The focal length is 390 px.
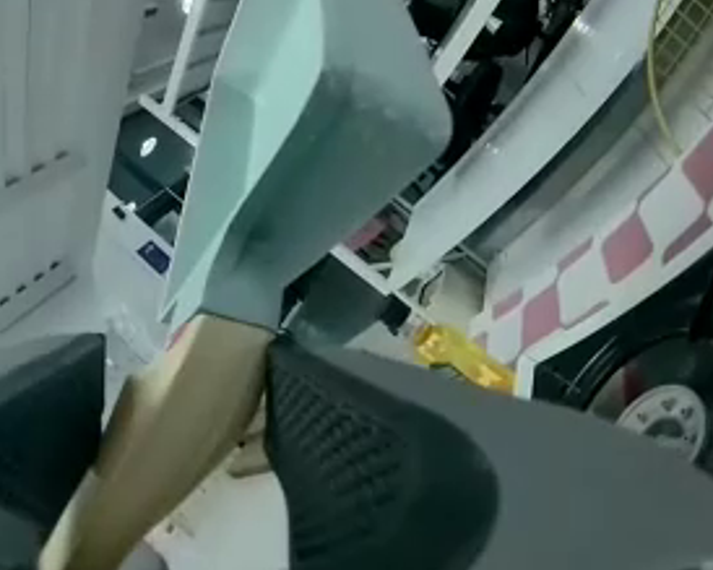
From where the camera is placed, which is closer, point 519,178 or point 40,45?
point 519,178

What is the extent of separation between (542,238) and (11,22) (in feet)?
9.108

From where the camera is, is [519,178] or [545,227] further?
[545,227]

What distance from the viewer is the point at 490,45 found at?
2.076 m

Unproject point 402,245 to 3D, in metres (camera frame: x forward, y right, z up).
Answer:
(1.818, 0.199, 0.164)

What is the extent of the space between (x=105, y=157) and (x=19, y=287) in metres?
1.834

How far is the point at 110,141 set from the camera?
8.123 feet

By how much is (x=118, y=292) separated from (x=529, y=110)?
4.101m

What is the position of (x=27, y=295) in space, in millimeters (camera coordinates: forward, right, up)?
(3171, -3213, -349)

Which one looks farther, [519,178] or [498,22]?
[498,22]

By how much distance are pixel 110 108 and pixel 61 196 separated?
1.077 meters

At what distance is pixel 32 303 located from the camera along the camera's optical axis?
3.187 m

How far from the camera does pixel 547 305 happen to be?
0.563 meters

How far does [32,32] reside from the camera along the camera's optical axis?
4.271 feet

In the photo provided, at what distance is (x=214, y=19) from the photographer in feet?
4.032

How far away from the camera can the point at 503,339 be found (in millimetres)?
606

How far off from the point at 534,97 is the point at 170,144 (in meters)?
5.703

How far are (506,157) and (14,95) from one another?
2.535 meters

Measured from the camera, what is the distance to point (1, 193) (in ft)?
6.409

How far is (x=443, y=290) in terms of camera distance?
6.404 feet

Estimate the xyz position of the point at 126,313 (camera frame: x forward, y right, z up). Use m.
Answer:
(3.774, -2.328, -0.431)
